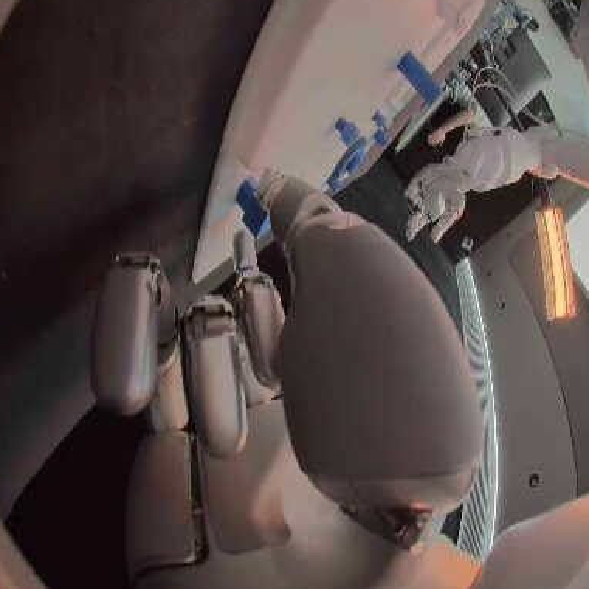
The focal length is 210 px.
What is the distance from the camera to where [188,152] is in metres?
0.073

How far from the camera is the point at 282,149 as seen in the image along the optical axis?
0.097 metres

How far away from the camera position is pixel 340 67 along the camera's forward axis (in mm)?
70

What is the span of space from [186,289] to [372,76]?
204mm

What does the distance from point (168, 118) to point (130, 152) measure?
0.016 meters

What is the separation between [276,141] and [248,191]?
0.120 ft

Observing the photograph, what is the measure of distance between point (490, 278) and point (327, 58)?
2.873 metres

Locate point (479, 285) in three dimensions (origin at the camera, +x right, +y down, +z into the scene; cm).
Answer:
(215.7, -4.0, 185.0)

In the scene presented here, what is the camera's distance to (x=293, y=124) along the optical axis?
8.4 cm

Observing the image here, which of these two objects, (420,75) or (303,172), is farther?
(303,172)

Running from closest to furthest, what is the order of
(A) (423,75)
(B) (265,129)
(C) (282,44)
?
(C) (282,44) < (B) (265,129) < (A) (423,75)

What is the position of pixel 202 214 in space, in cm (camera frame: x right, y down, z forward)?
(-5.7, -3.9, 11.7)

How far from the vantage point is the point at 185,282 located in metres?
0.167

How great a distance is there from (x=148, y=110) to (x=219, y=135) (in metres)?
0.039

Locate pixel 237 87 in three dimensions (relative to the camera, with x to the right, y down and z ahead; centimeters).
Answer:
(-2.4, -6.6, 6.6)

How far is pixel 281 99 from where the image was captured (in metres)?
0.064

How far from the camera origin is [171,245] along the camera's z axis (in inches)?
4.39

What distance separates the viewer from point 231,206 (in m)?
0.130

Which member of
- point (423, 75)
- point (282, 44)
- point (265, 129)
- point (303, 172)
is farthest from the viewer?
point (303, 172)

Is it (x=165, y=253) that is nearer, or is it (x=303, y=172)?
(x=165, y=253)

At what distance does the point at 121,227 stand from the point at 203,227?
0.057 meters

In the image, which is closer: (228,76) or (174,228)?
(228,76)

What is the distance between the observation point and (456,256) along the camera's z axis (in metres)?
2.361
